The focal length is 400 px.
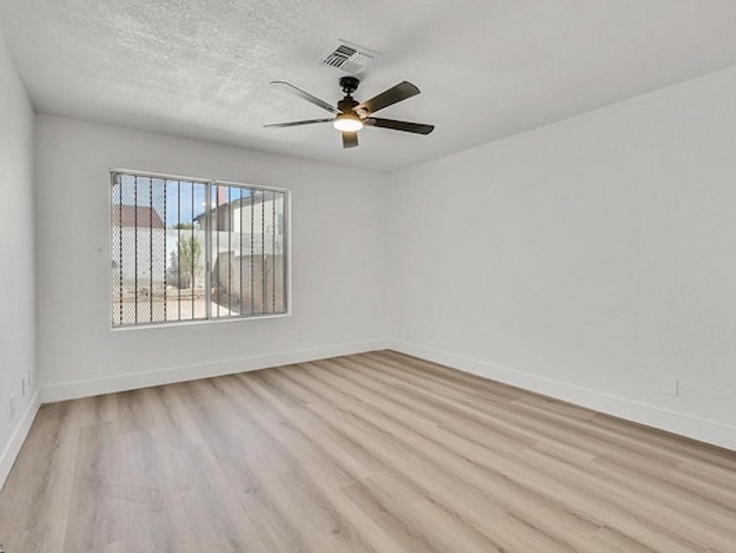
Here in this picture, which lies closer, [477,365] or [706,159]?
[706,159]

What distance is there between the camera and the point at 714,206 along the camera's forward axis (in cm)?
288

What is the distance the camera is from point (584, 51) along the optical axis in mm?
2567

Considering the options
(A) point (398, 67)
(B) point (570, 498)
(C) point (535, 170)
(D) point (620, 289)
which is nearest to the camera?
(B) point (570, 498)

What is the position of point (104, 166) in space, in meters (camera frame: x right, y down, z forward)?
(-2.59, -1.08, 3.91)

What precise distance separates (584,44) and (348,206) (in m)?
3.57

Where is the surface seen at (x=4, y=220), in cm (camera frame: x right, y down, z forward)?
(-222, -34, 244)

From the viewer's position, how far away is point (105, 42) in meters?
2.46

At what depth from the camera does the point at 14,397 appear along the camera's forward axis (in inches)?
105

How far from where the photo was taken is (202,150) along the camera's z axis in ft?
14.6

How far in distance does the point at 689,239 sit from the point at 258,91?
11.5 ft

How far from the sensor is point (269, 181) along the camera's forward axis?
16.2ft

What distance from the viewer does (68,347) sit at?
3.76 m

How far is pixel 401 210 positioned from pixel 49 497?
15.5ft

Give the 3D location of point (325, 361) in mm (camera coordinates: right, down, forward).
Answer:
(-561, 1110, 5268)

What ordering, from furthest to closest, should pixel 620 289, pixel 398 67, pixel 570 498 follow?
pixel 620 289 > pixel 398 67 > pixel 570 498

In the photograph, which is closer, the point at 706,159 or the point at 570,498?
the point at 570,498

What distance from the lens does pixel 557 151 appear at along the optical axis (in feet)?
12.6

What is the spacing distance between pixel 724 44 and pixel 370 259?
13.8 feet

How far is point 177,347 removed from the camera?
4.35m

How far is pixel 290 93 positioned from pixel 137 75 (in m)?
1.10

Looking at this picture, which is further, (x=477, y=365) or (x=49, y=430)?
(x=477, y=365)

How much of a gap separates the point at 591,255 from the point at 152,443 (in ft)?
12.8
